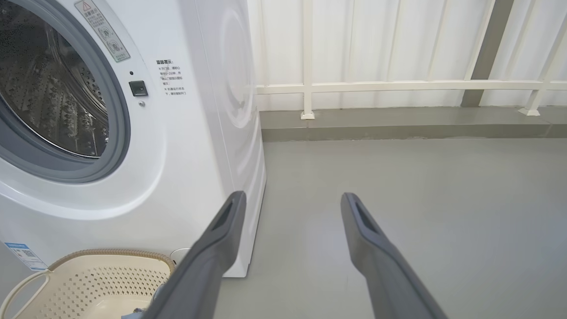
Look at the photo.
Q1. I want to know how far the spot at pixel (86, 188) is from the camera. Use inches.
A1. 17.8

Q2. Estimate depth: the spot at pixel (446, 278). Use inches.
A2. 20.9

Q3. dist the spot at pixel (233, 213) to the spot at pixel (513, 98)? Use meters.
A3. 1.688

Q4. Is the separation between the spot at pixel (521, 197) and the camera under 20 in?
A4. no

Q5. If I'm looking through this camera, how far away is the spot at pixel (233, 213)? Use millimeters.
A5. 89

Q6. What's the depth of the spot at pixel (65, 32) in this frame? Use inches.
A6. 11.9

